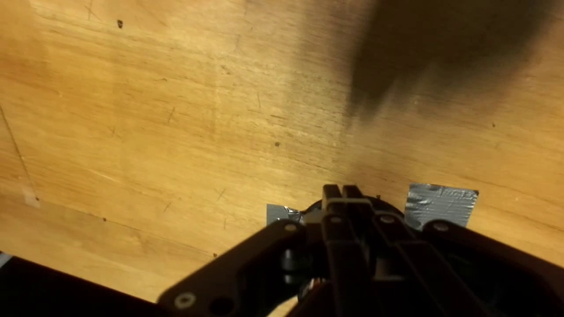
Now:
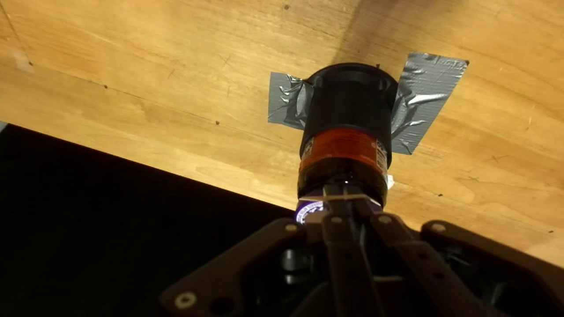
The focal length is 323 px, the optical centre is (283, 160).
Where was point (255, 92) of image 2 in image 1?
[252, 224]
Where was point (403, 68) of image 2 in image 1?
[407, 199]
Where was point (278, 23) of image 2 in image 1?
[270, 159]
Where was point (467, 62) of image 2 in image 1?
[476, 192]
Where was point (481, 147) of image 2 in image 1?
hidden
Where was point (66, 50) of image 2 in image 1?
[70, 187]
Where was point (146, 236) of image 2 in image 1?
out of view
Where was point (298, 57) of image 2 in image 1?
[293, 189]
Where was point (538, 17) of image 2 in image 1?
[544, 147]
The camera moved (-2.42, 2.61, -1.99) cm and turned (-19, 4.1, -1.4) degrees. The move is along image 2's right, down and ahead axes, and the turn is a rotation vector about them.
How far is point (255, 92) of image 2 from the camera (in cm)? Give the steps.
Same point in image 1: (252, 224)
Lens distortion: small
Corrected for the turn = (252, 224) rotated by (19, -4.1, 1.4) degrees = (228, 115)
Parallax in x = 228 - 255 = -27 px
Pixels from centre = 228 - 283 = -55 px
Depth = (focal length · move right - pixels from centre · move ahead) / parallax = (323 · (-2.42) - (-55) · (-1.99)) / (-27) = (-781.66 - 109.45) / (-27) = -891.11 / (-27) = 33.0 cm
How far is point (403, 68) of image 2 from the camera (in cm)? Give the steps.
Same point in image 1: (407, 199)
Lens distortion: small
Corrected for the turn = (407, 199) rotated by (19, -4.1, 1.4) degrees = (383, 94)
Parallax in y = 94 - 68 = 26 px
Pixels from centre = 94 - 160 = -66 px
Depth = (focal length · move down - pixels from centre · move ahead) / parallax = (323 · 2.61 - (-66) · (-1.99)) / 26 = (843.03 - 131.34) / 26 = 711.69 / 26 = 27.4 cm
